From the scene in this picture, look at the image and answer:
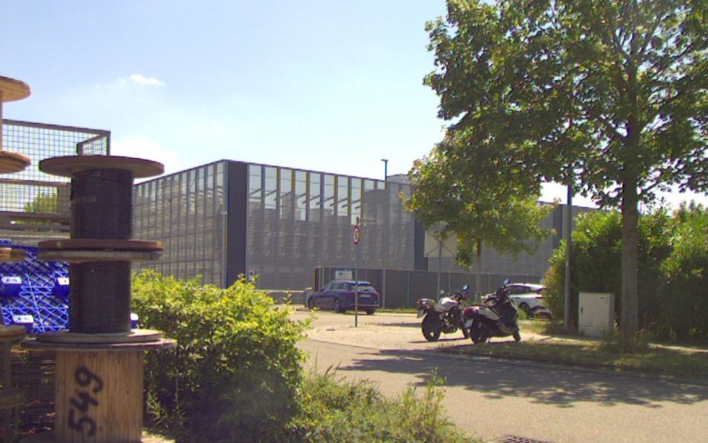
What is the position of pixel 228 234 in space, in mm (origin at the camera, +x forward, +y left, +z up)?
(50207, 8156, -815)

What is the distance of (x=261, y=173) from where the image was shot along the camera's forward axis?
171ft

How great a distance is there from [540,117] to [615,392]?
5.66m

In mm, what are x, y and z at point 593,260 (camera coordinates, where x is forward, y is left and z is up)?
(21314, -6072, -988)

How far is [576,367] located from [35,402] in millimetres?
9933

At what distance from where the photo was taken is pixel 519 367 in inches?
544

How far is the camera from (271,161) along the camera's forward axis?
52.7 m

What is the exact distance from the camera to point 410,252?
60482mm

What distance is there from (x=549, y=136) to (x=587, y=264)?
4547mm

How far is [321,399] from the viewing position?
7143mm

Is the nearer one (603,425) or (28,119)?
(28,119)

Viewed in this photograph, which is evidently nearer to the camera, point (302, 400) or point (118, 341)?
point (118, 341)

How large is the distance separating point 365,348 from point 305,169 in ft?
127

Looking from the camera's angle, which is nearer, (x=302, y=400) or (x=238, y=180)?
(x=302, y=400)

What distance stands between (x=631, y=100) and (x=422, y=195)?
38.8 ft

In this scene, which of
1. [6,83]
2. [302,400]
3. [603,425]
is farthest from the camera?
[603,425]

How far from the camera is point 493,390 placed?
36.1ft

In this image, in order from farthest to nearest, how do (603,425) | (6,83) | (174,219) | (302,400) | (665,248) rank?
1. (174,219)
2. (665,248)
3. (603,425)
4. (302,400)
5. (6,83)

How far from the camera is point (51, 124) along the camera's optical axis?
24.1ft

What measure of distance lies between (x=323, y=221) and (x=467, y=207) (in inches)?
1157

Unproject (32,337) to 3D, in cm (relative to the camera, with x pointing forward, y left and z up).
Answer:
(598, 256, -88)

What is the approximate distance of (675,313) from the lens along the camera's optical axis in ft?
66.0

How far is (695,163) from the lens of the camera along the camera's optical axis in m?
15.6
